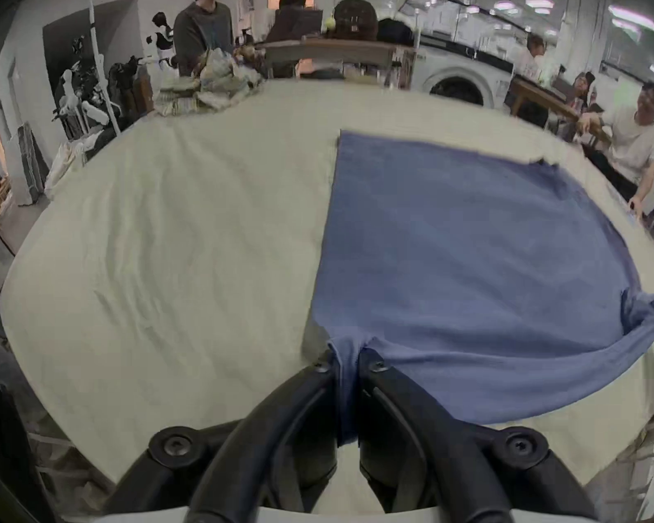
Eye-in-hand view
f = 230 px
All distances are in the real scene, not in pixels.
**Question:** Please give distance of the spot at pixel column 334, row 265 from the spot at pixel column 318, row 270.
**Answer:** Approximately 0.6 inches

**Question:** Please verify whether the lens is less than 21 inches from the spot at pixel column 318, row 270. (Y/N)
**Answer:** Y

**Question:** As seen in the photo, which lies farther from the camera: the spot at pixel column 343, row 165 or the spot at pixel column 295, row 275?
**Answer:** The spot at pixel column 343, row 165

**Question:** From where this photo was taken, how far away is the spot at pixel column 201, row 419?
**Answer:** Approximately 5.7 inches

